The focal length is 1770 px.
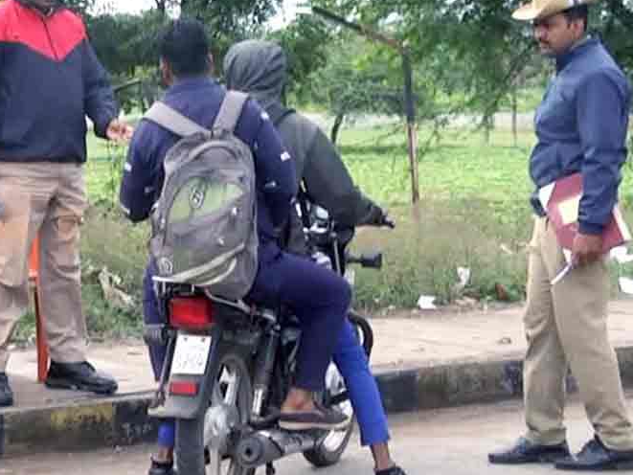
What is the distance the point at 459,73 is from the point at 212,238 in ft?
41.6

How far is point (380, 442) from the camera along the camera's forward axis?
621 centimetres

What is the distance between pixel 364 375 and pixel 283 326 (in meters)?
0.38

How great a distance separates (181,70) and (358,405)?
1.33 metres

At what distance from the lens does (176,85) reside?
5.97 m

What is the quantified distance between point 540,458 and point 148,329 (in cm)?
177

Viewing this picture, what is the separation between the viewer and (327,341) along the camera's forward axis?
239 inches

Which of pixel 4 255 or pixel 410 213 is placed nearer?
pixel 4 255

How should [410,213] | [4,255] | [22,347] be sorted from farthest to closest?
[410,213]
[22,347]
[4,255]

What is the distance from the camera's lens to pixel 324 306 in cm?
602

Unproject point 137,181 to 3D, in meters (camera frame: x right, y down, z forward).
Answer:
(-0.60, -0.19, 5.95)

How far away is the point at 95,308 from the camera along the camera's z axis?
9271 mm

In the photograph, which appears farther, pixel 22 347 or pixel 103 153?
pixel 103 153

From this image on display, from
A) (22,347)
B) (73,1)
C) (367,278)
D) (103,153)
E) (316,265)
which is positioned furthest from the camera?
(73,1)

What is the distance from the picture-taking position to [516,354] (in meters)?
8.82

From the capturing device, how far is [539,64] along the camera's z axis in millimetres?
17871

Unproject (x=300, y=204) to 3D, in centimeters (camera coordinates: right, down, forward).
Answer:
(-6, -12, 641)

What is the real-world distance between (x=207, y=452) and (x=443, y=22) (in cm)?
1218

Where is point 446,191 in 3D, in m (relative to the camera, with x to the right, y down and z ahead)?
(1.70, -0.61, 23.07)

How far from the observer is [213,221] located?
555cm

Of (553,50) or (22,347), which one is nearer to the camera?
(553,50)

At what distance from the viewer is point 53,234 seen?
23.9 ft

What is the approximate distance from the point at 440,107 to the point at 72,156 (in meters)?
11.3
